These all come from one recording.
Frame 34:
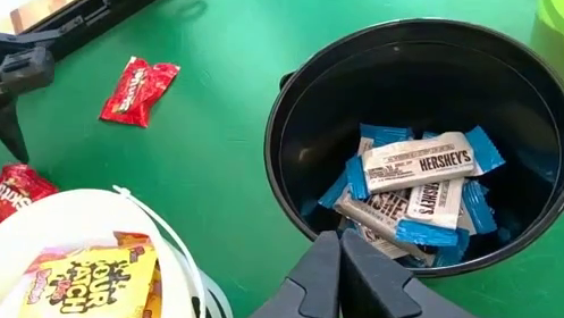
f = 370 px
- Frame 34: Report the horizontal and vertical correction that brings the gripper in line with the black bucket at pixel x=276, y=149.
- Left: 2.7 cm and up: 0.4 cm
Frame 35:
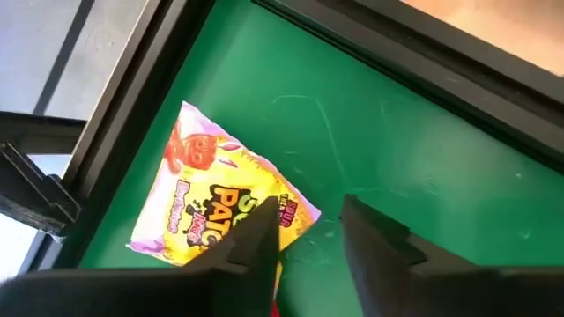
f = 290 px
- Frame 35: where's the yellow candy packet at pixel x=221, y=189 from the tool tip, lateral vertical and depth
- Left: 3.9 cm, up: 0.1 cm and forward: 1.4 cm
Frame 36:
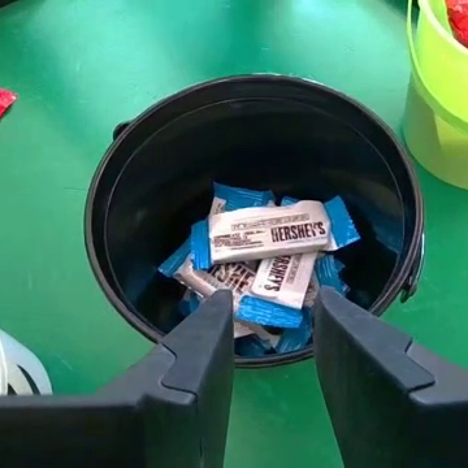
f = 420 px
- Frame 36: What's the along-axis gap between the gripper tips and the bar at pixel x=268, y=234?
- About 12.9 cm
